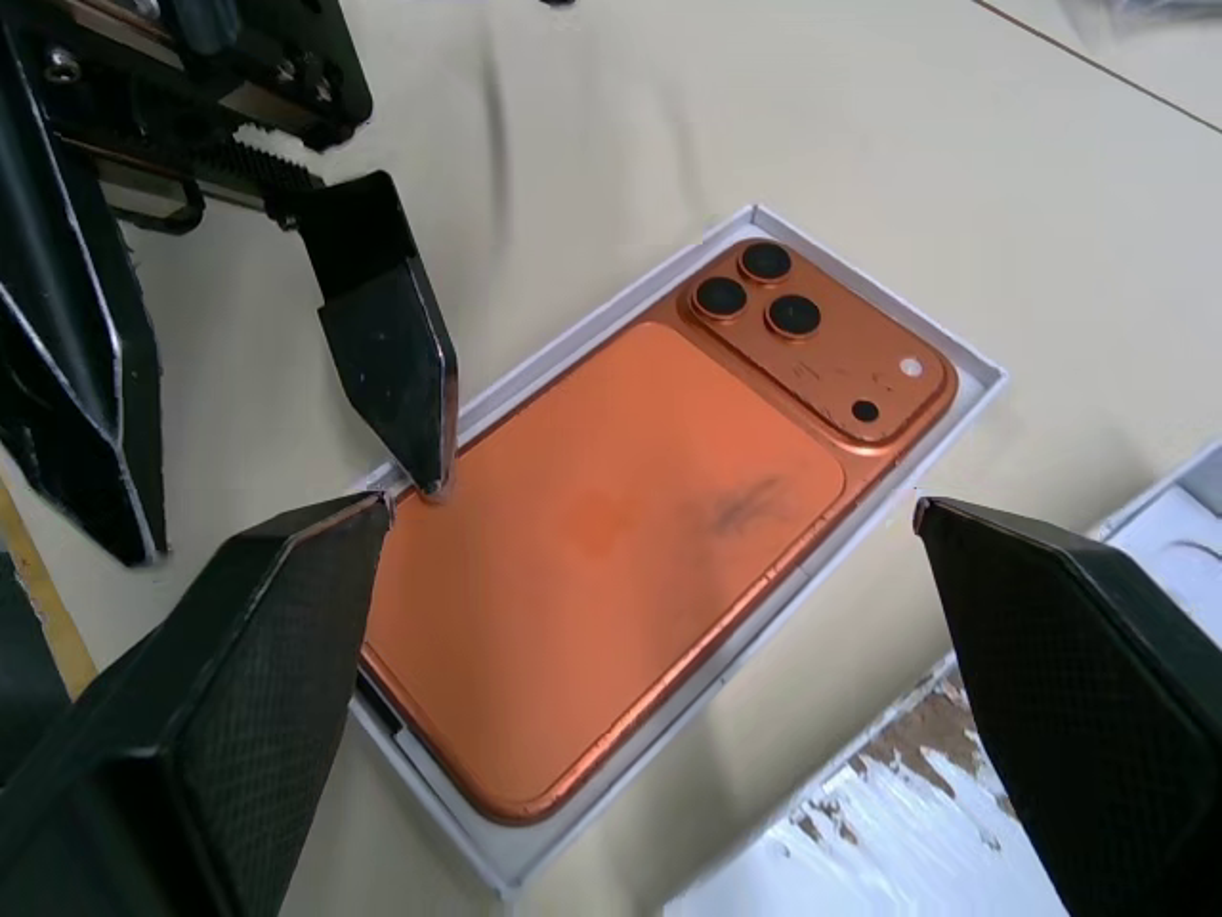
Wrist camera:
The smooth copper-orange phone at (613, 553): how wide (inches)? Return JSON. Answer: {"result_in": 2.9}
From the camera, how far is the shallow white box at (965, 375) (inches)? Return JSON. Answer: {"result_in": 8.5}
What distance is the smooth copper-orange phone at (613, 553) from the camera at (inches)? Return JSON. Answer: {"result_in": 6.5}
